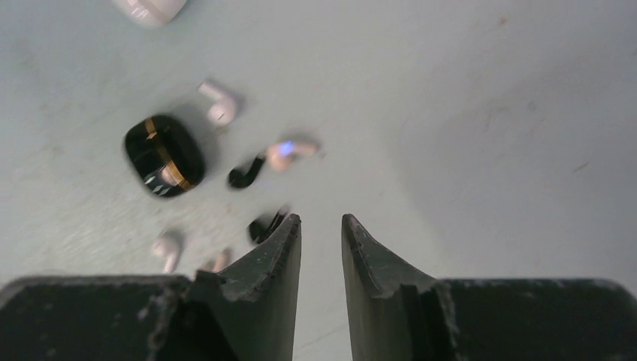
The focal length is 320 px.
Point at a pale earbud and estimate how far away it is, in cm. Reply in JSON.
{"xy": [282, 152], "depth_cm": 20.8}
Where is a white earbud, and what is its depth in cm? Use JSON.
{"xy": [221, 113], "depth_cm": 20.5}
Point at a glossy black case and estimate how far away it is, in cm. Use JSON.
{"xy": [160, 146], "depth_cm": 20.1}
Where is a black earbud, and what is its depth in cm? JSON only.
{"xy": [240, 180], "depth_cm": 21.5}
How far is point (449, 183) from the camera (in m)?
0.21
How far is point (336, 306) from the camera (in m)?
0.24
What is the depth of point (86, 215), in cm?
24.0
